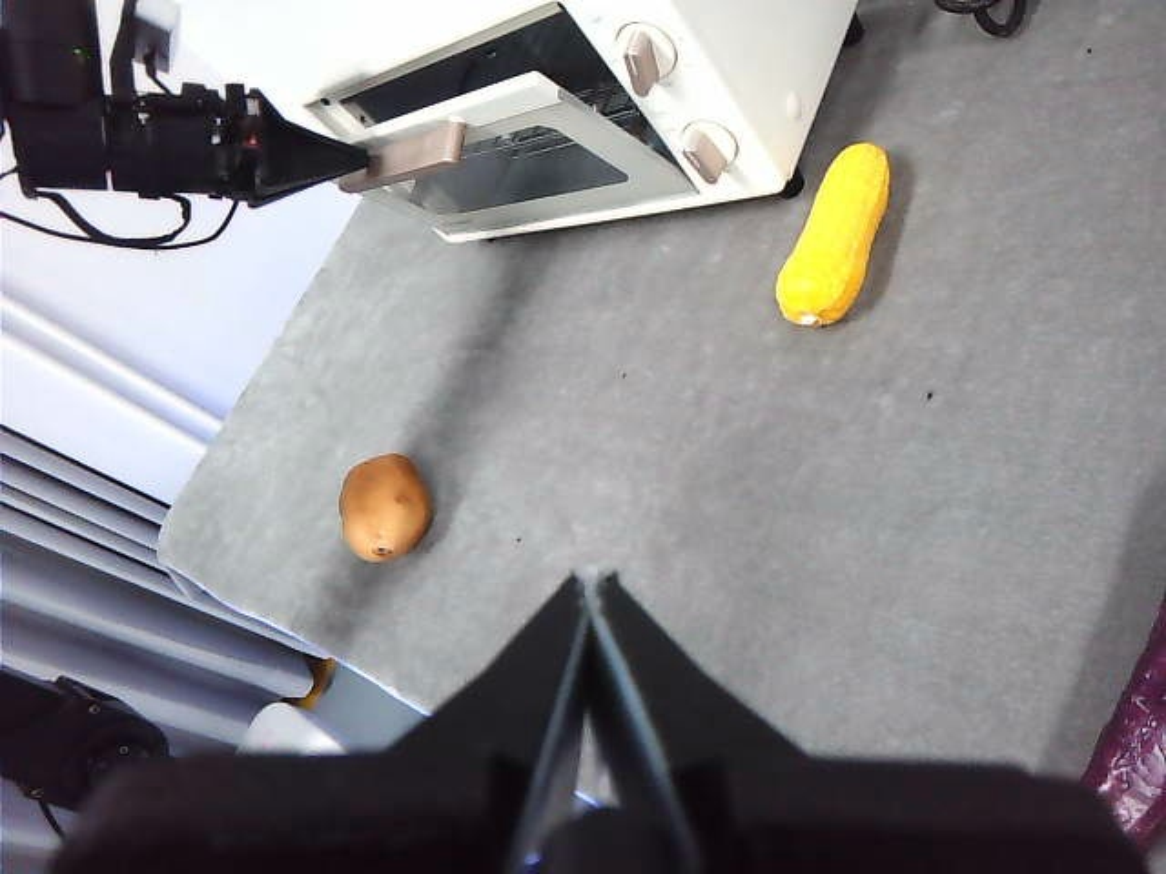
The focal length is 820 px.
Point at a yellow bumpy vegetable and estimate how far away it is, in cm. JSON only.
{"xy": [820, 281], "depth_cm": 46.0}
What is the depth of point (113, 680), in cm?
143.8
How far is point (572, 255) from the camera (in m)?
0.681
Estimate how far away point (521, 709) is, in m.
0.087
